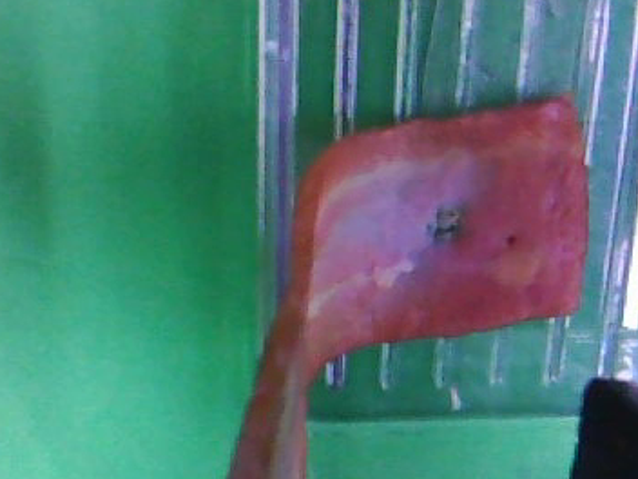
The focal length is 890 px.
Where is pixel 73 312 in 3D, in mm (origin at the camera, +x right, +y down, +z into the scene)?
(-47, 14, 170)

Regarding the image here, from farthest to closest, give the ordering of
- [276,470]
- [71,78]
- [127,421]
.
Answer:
[127,421]
[71,78]
[276,470]

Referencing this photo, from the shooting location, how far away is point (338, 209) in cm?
15.8

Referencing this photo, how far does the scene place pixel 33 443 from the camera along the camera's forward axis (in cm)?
17.8

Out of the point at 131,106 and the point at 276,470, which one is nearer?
the point at 276,470

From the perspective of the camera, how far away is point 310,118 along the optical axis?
6.38 inches

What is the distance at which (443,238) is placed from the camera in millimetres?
169

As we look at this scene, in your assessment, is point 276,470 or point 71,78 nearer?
point 276,470

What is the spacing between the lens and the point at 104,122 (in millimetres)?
159

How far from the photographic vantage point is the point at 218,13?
6.09 inches

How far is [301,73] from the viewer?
0.159 meters

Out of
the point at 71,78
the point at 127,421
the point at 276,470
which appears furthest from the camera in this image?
the point at 127,421

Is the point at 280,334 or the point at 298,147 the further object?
the point at 298,147

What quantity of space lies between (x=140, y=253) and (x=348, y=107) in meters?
0.048

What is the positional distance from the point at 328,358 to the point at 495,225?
0.131 ft

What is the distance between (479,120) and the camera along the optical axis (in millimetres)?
164

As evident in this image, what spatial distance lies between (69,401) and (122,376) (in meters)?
0.012

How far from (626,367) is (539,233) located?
0.127 feet

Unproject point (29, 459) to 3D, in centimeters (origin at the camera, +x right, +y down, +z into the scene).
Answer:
(-5.8, 4.4, 17.9)

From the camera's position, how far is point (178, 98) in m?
0.159

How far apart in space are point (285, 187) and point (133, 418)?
0.056 meters

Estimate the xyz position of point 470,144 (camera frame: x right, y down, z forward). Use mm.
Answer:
(27, -17, 164)
